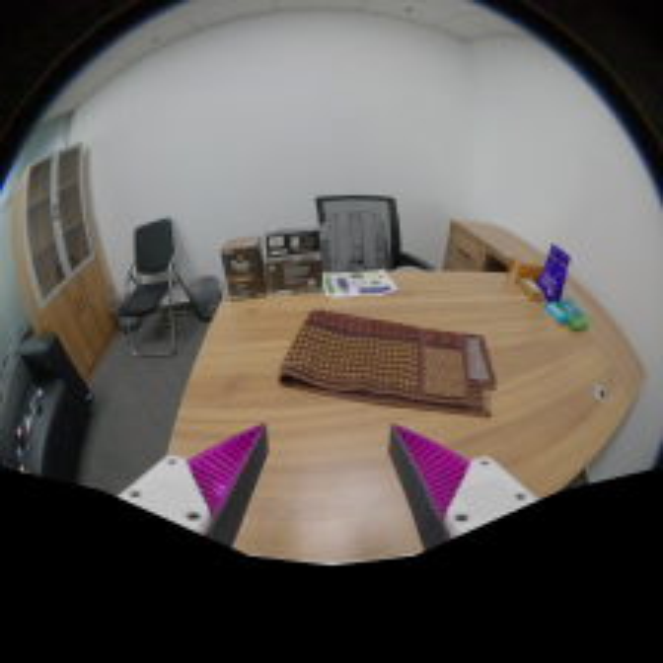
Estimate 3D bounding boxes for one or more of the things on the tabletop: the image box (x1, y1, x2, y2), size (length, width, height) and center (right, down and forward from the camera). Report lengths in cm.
1. brown patterned cloth: [278, 311, 497, 414]; [38.3, 18.9, 2.6]; [12.3, 5.3, 45.5] cm

